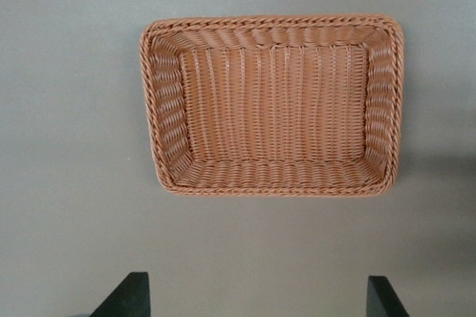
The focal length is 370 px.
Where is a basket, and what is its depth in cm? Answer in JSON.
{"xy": [271, 105], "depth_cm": 56.1}
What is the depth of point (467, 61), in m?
0.529
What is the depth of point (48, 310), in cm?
69.5
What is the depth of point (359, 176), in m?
0.549
